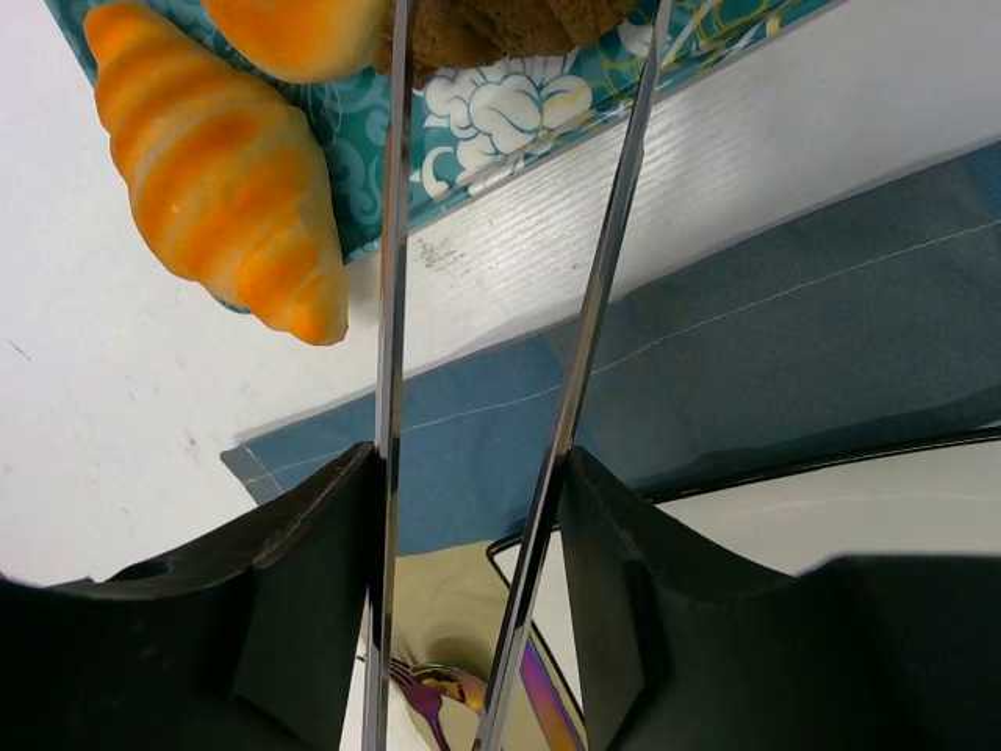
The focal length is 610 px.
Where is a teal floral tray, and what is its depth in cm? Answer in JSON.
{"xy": [498, 118], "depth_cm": 21.2}
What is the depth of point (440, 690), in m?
0.314
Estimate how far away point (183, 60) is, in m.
0.219
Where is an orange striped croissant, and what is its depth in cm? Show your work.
Position in the image: (221, 163)
Opposite edges: (132, 204), (313, 139)
Size in the image = sqrt((313 - 132)**2 + (204 - 139)**2) = 192 px
Real size ~ 6.9 cm
Depth = focal length * real size / size in the image = 610 * 6.9 / 192 = 21.9 cm
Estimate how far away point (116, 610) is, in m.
0.045
